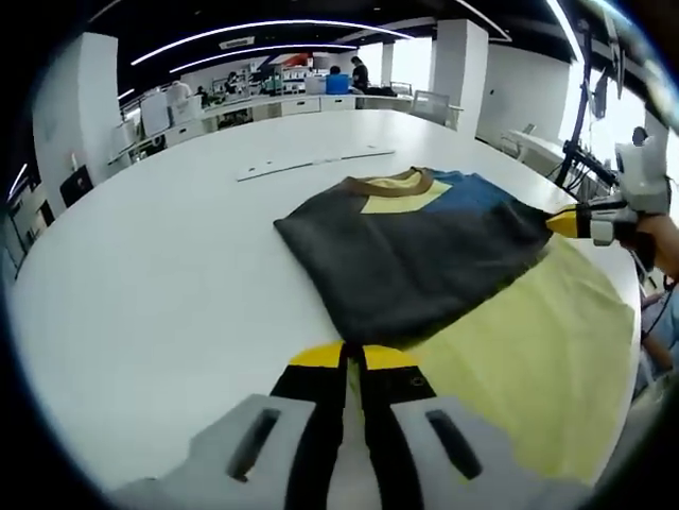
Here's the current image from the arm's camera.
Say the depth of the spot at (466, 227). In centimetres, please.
21.4
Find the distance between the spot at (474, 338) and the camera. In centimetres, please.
13.0
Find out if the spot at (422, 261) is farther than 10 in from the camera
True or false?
false
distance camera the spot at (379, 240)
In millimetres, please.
197
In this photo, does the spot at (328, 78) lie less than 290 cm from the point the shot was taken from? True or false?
true
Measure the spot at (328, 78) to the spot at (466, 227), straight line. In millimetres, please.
2519
